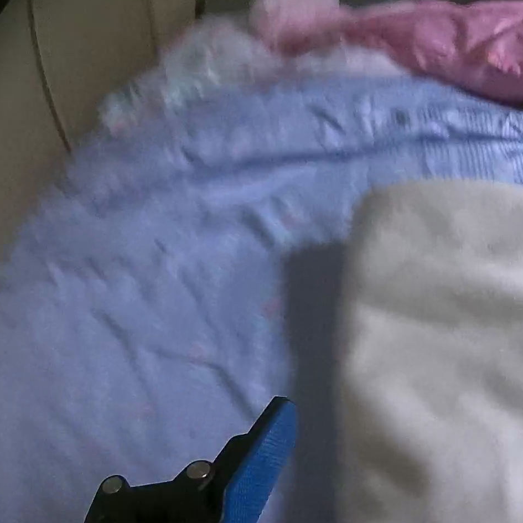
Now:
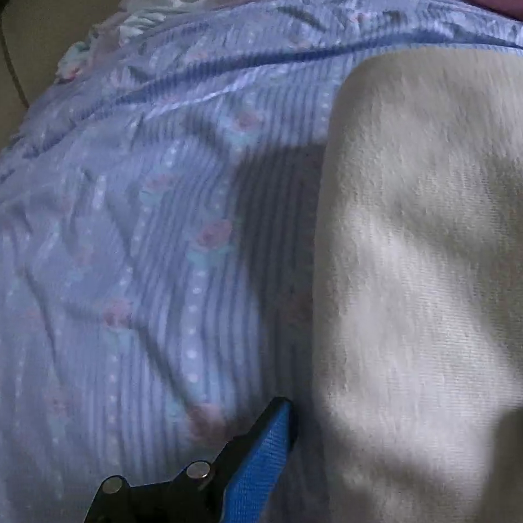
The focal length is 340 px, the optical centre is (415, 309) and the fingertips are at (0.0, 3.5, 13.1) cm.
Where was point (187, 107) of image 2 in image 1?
[241, 204]
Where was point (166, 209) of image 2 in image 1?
[231, 285]
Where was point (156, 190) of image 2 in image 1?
[222, 268]
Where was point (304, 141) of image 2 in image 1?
[334, 241]
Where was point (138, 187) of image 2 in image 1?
[205, 264]
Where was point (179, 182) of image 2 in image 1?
[239, 264]
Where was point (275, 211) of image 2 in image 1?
[315, 295]
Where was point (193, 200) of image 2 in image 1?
[253, 280]
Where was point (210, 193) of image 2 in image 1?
[266, 276]
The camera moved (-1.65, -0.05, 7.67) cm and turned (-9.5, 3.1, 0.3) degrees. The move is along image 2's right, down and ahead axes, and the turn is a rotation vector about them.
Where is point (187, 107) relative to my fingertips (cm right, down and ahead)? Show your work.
Match in image 1: (241, 204)
Lens distortion: too large to triangulate
Depth ≈ 16.6 cm
Right of the camera ≈ -15.9 cm
Down from the camera ≈ -14.1 cm
From the fingertips = (right, down, depth) - fingertips = (-15.9, -14.1, 16.6) - (0.0, 3.5, 13.1) = (-15.9, -17.6, 3.5) cm
Would closing now pinch that exact spot? no
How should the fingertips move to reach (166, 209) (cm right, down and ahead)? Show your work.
Match in image 1: (231, 285)
Lens distortion: too large to triangulate
Depth ≈ 14.1 cm
Right of the camera ≈ -13.4 cm
Down from the camera ≈ -5.4 cm
From the fingertips = (right, down, depth) - fingertips = (-13.4, -5.4, 14.1) - (0.0, 3.5, 13.1) = (-13.4, -8.9, 1.0) cm
Would closing now pinch that exact spot? no
